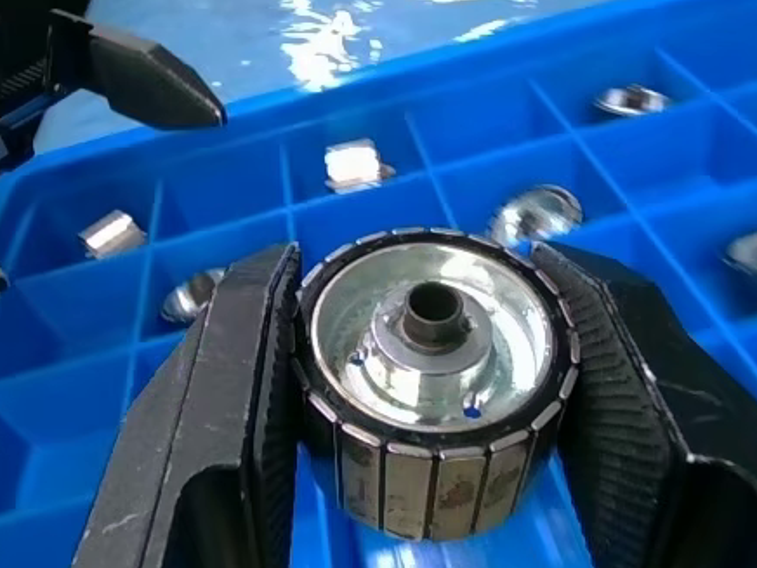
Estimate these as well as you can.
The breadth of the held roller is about 3.1 centimetres.
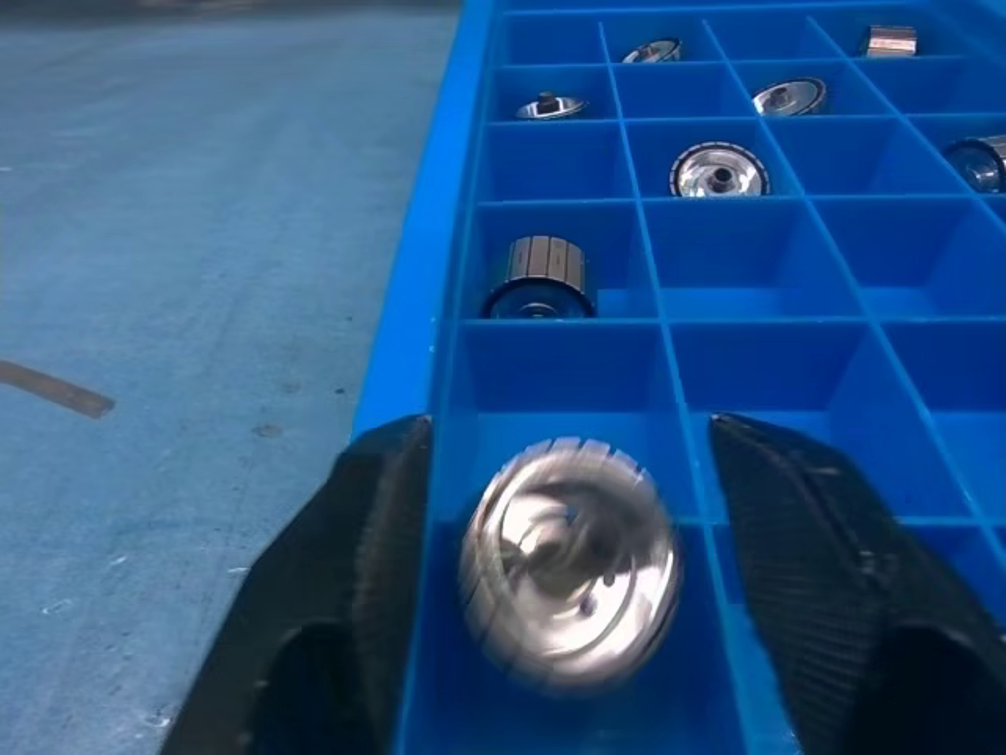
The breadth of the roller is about 3.9 centimetres.
